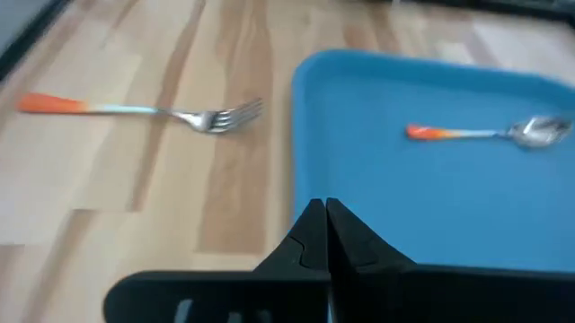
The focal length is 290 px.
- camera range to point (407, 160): 26.6 cm
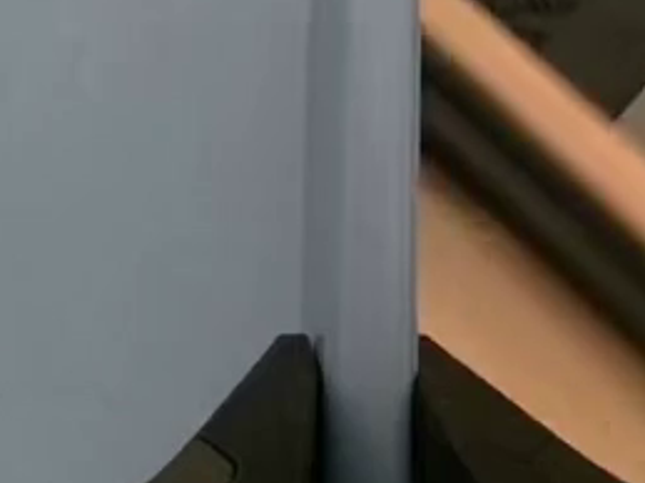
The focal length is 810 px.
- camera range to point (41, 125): 14.5 cm
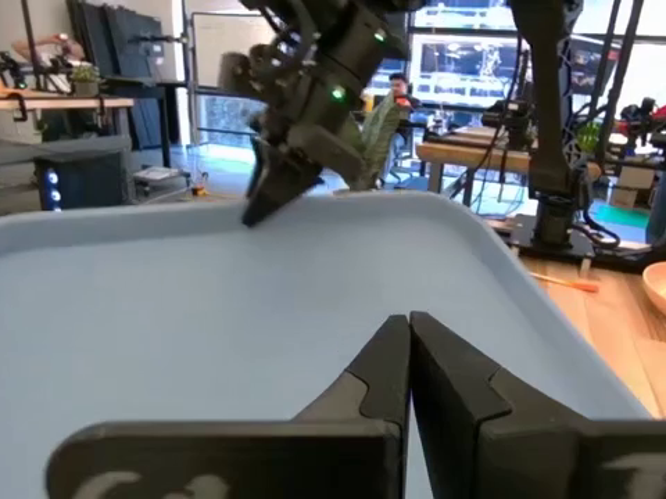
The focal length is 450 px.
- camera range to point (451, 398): 6.9 cm
